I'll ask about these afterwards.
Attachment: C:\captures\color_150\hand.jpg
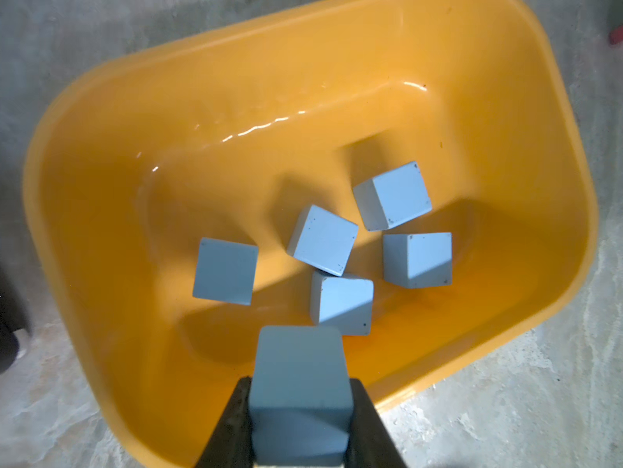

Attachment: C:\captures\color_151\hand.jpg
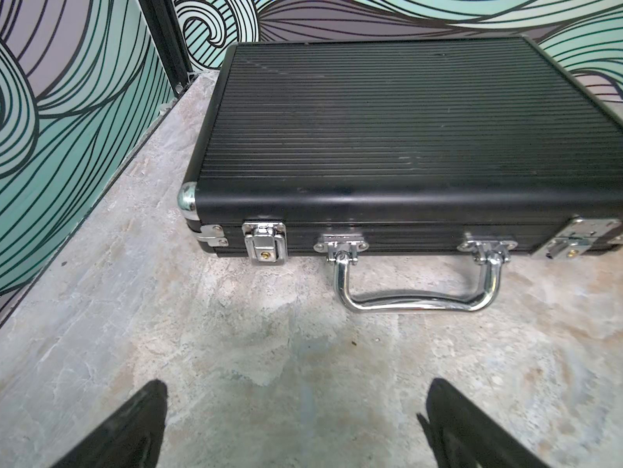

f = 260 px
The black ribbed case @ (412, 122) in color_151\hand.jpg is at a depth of 0.192 meters.
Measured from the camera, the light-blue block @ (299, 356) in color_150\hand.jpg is 0.092 meters away.
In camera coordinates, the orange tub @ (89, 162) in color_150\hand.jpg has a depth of 0.112 meters.
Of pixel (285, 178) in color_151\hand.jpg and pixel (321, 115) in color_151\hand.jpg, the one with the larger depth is pixel (321, 115) in color_151\hand.jpg.
